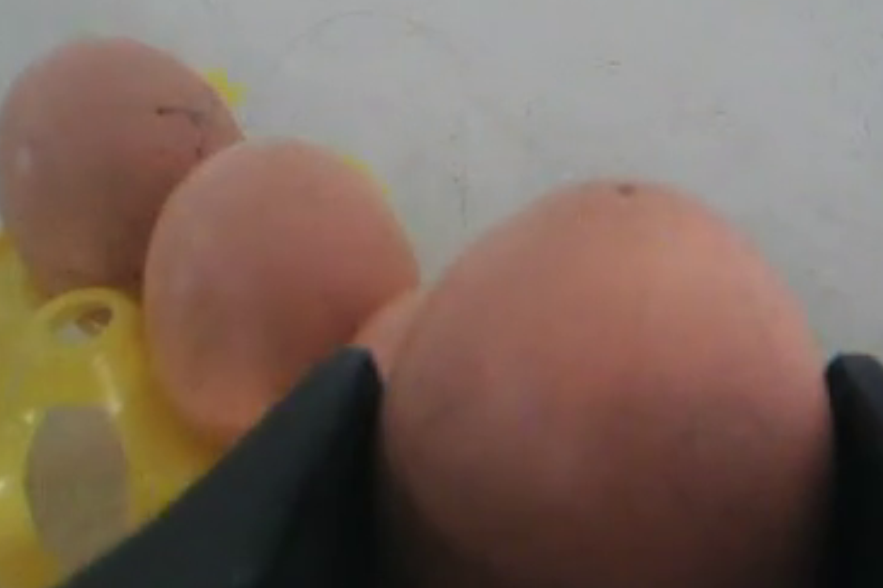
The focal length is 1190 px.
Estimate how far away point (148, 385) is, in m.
0.189
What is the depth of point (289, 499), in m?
0.088
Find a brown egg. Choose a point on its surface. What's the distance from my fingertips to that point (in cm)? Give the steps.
Where the fingertips would meet: at (605, 434), depth ≈ 12.0 cm
Brown egg: at (606, 412), depth ≈ 9.5 cm
Ahead = object depth - fingertip depth = 9.5 - 12.0 = -2.5 cm
Right of the fingertips ≈ 0.0 cm
Down from the fingertips ≈ -0.8 cm
Distance = √(ahead² + right² + down²) = √((-2.5)² + 0.0² + (-0.8)²) = 2.6 cm
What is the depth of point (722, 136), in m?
0.296
